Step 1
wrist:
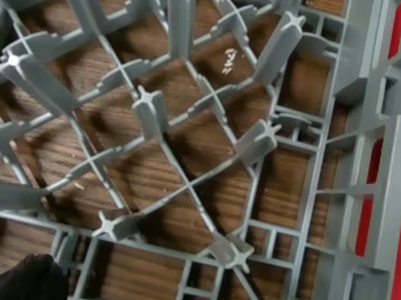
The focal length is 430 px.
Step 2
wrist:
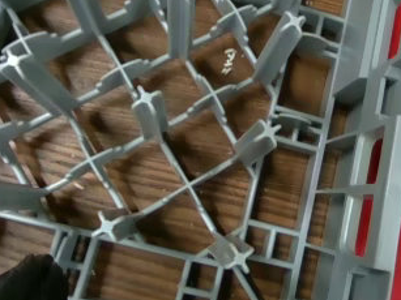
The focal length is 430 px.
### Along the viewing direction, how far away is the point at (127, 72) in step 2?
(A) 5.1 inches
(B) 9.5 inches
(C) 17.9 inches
(B) 9.5 inches

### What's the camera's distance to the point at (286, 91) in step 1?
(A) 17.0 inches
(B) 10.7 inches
(B) 10.7 inches

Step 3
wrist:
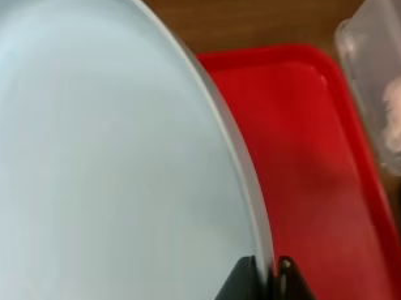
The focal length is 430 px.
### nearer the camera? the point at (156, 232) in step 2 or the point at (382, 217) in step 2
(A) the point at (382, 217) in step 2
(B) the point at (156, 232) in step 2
(A) the point at (382, 217) in step 2

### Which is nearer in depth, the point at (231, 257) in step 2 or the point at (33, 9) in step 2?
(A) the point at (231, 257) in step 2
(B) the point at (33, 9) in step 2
(A) the point at (231, 257) in step 2

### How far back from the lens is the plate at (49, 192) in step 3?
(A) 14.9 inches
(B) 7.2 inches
(B) 7.2 inches

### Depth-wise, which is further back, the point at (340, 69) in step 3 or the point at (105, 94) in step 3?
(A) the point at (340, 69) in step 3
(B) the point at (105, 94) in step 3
(A) the point at (340, 69) in step 3

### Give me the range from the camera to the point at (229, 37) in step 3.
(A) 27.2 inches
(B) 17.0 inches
(B) 17.0 inches

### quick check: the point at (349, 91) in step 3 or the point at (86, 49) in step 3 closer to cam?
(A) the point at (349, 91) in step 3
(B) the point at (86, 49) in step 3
(B) the point at (86, 49) in step 3

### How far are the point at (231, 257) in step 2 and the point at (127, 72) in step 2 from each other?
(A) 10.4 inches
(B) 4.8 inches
(B) 4.8 inches

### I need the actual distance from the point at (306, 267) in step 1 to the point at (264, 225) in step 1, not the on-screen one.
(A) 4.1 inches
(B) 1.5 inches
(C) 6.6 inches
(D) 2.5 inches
(B) 1.5 inches

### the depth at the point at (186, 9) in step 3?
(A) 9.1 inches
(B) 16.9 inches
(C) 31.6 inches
(B) 16.9 inches

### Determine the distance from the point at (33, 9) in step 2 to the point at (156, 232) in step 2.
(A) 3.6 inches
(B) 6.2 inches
(B) 6.2 inches

